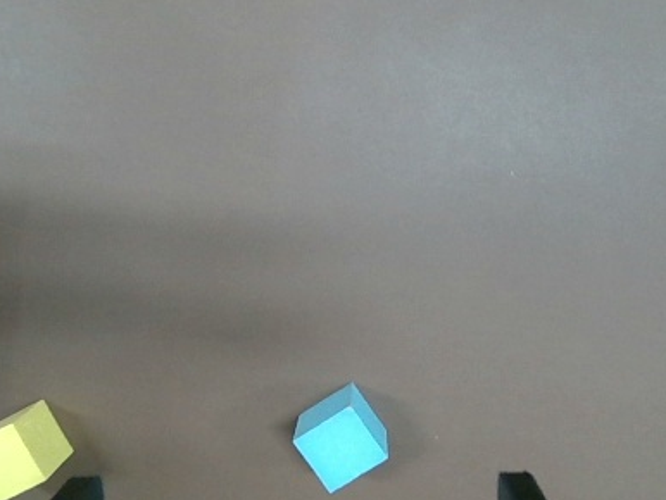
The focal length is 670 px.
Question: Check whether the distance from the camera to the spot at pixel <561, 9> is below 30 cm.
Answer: no

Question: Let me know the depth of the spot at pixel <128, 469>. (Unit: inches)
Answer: 25.9 in

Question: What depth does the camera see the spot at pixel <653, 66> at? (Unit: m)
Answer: 0.574 m

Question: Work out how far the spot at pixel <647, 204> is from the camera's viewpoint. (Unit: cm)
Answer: 59.2 cm

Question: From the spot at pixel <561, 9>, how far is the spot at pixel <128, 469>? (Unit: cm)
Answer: 58.8 cm

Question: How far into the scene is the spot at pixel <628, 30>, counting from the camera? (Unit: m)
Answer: 0.570 m

